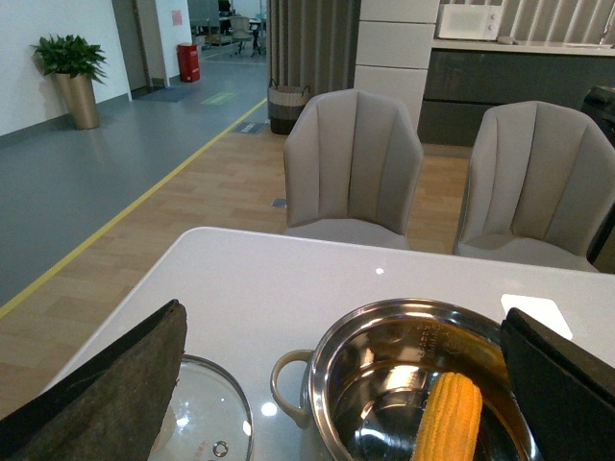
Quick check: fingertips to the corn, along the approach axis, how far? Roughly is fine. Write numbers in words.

Eleven centimetres

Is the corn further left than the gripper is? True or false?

False

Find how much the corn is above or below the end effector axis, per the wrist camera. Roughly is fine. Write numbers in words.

Down by twenty-three centimetres

